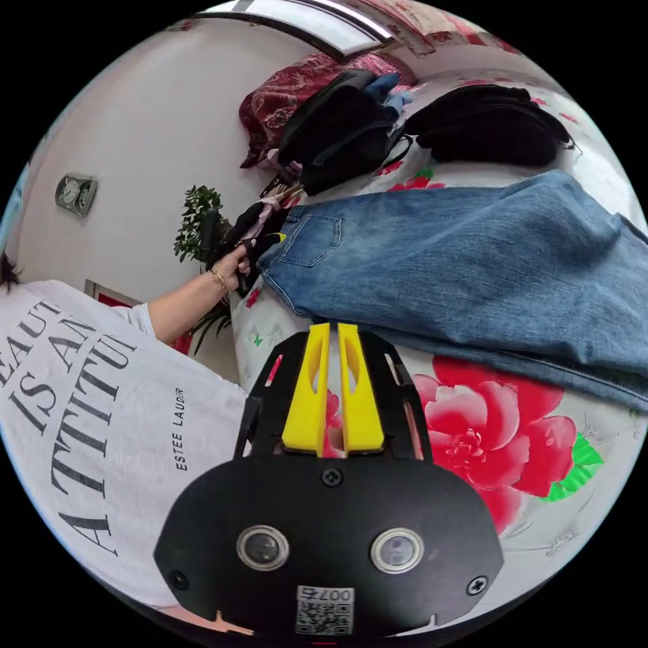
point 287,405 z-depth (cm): 7.2
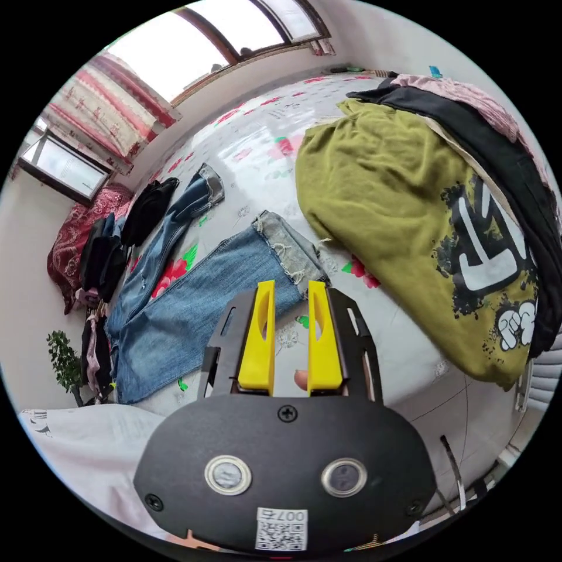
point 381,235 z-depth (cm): 19.7
